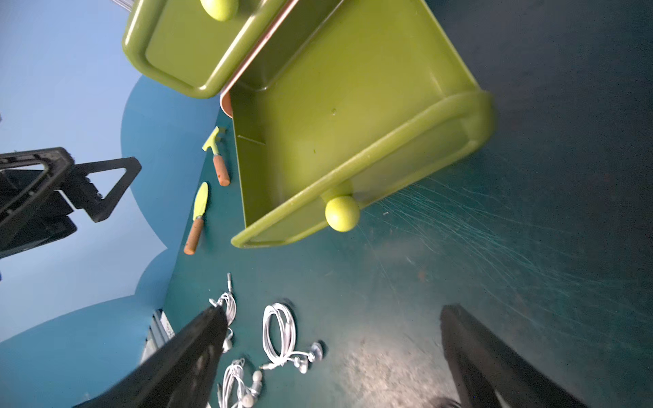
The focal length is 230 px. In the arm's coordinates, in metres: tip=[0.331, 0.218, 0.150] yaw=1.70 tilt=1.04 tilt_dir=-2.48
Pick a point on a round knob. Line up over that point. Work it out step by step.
Round knob: at (343, 211)
Spot straight below the gripper: (436, 308)
Error right in the image ~ -0.016 m
Error up in the image ~ 0.058 m
Image right, in the arm's axes = (cos(yaw), sin(yaw)) = (cos(1.70), sin(1.70)) = (-0.129, 0.992)
Image up, in the arm's axes = (-sin(yaw), cos(yaw)) = (-0.992, -0.129)
Move = error right * image right + error up * image up = -0.016 * (-0.129, 0.992) + 0.058 * (-0.992, -0.129) = (-0.055, -0.023) m
Target = tip + move = (0.331, 0.218) + (-0.055, -0.023) = (0.276, 0.195) m
Length of the move = sqrt((-0.055)**2 + (-0.023)**2) = 0.060 m
Lined up already (within 0.02 m)? 0.060 >= 0.02, so no
